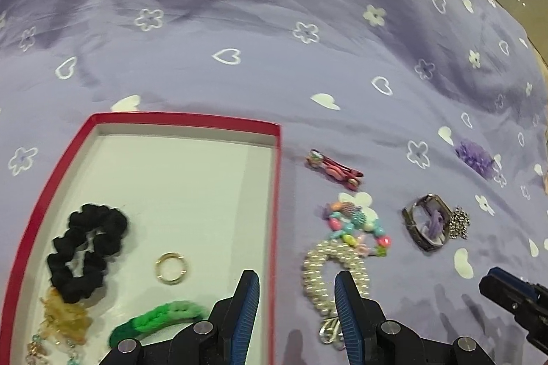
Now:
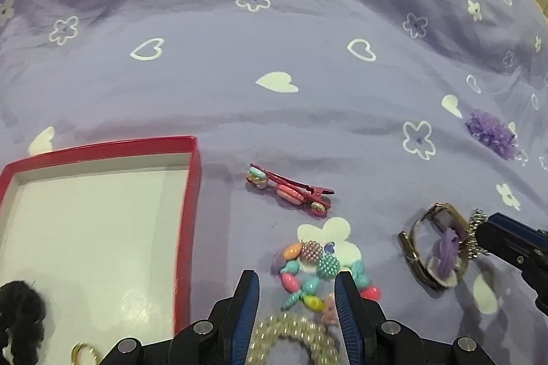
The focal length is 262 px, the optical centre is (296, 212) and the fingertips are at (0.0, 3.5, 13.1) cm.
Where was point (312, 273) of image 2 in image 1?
[348, 222]
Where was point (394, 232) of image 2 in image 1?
[399, 208]
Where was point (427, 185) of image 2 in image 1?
[423, 182]
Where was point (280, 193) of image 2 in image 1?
[328, 171]
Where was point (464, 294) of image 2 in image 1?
[447, 259]
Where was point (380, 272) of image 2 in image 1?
[390, 229]
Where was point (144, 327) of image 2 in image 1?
[231, 245]
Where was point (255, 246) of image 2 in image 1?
[311, 201]
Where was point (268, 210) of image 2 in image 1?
[320, 181]
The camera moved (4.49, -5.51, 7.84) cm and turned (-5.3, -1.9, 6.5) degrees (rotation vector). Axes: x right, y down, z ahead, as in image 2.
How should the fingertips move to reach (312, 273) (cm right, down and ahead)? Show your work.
Same point in image 1: (348, 222)
Lens distortion: small
Corrected for the turn = (348, 222) rotated by (5.3, 1.9, -6.5) degrees = (357, 191)
Shift in y = 191 − 273 = -82 px
Pixels from centre = 191 − 212 = -21 px
Depth = (focal length × move down − pixels from centre × move ahead) ÷ shift = (262 × (-5.51) − (-21) × 7.84) ÷ (-82) = (-1443.62 − (-164.64)) ÷ (-82) = -1278.98 ÷ (-82) = 15.6 cm
Right of the camera = (x − centre x) × depth ÷ focal length = (312 − 296) × 15.6 ÷ 262 = 1.0 cm
Down from the camera = (y − centre y) × depth ÷ focal length = (273 − 212) × 15.6 ÷ 262 = 3.6 cm
From the fingertips = (right, down, depth) − fingertips = (1.0, 3.6, 15.6) − (0.0, 3.5, 13.1) = (1.0, 0.1, 2.5) cm
Between the fingers? no
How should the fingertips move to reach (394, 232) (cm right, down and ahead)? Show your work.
Same point in image 1: (399, 208)
Lens distortion: small
Corrected for the turn = (399, 208) rotated by (5.3, 1.9, -6.5) degrees = (407, 171)
Shift in y = 171 − 232 = -61 px
Pixels from centre = 171 − 212 = -41 px
Depth = (focal length × move down − pixels from centre × move ahead) ÷ shift = (262 × (-5.51) − (-41) × 7.84) ÷ (-61) = (-1443.62 − (-321.44)) ÷ (-61) = -1122.18 ÷ (-61) = 18.4 cm
Right of the camera ≈ 7.3 cm
Down from the camera ≈ 1.5 cm
From the fingertips = (right, down, depth) − fingertips = (7.3, 1.5, 18.4) − (0.0, 3.5, 13.1) = (7.3, -2.0, 5.3) cm
Between the fingers? no
